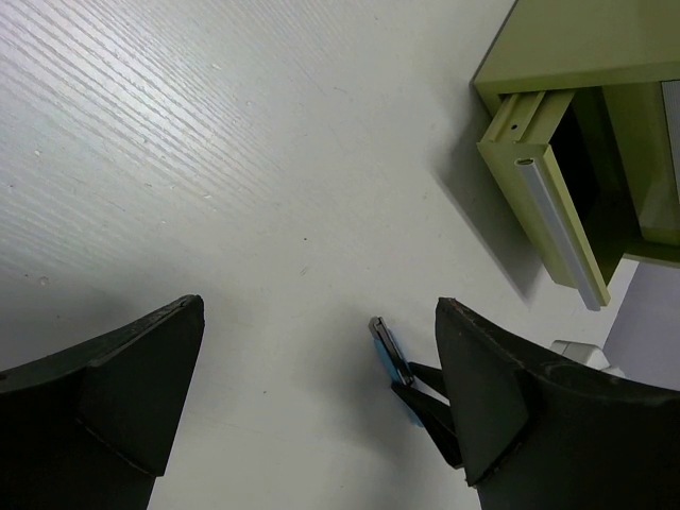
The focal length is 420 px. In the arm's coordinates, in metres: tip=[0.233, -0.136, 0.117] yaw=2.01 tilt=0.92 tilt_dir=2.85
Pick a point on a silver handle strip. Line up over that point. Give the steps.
Silver handle strip: at (527, 167)
Spot straight below the gripper: (196, 253)
Gap right in the image ≈ 0.202 m
Gap up in the image ≈ 0.043 m
Image right, in the arm's axes = (cos(yaw), sin(yaw)) = (cos(2.01), sin(2.01)) = (-0.425, 0.905)
Image up, in the arm's axes = (-sin(yaw), cos(yaw)) = (-0.905, -0.425)
Move = gap right × image right + gap up × image up = 0.202 × (-0.425, 0.905) + 0.043 × (-0.905, -0.425) = (-0.125, 0.165) m
Target = tip + move = (0.233, -0.136) + (-0.125, 0.165) = (0.108, 0.029) m
Distance to move = √((-0.125)² + 0.165²) = 0.207 m
Lined up to begin with (within 0.02 m)? 0.207 ≥ 0.02, so no
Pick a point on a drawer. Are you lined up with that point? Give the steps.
Drawer: at (548, 151)
Spot straight below the gripper: (196, 253)
Gap right in the image ≈ 0.211 m
Gap up in the image ≈ 0.054 m
Image right, in the arm's axes = (cos(yaw), sin(yaw)) = (cos(2.01), sin(2.01)) = (-0.425, 0.905)
Image up, in the arm's axes = (-sin(yaw), cos(yaw)) = (-0.905, -0.425)
Move = gap right × image right + gap up × image up = 0.211 × (-0.425, 0.905) + 0.054 × (-0.905, -0.425) = (-0.139, 0.168) m
Target = tip + move = (0.233, -0.136) + (-0.139, 0.168) = (0.094, 0.032) m
Distance to move = √((-0.139)² + 0.168²) = 0.218 m
Lined up (within 0.02 m)? 0.218 ≥ 0.02, so no
